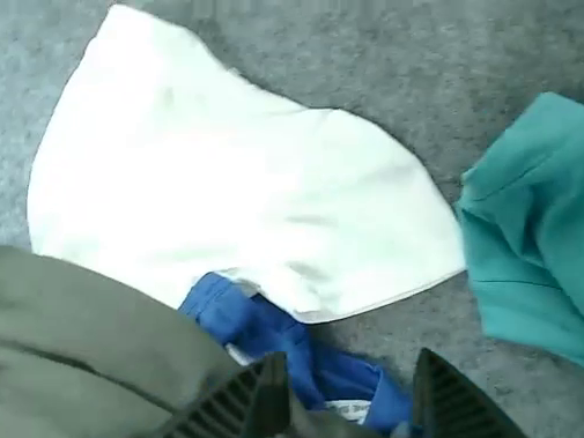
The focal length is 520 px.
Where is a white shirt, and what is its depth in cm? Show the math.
Position in the image: (241, 197)
Edge pixels: (52, 117), (448, 277)
Span in pixels = √((448 - 52)² + (277 - 117)²) = 427 px
Actual span ≈ 20.7 cm
Depth = focal length × actual span / span in pixels = 520 × 20.7 / 427 = 25.2 cm
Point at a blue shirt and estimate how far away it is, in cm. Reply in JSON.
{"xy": [298, 353], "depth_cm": 23.7}
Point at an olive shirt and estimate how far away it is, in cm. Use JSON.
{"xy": [67, 383], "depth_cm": 19.6}
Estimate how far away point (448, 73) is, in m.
0.256
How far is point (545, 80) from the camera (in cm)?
25.1
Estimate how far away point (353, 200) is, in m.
0.252
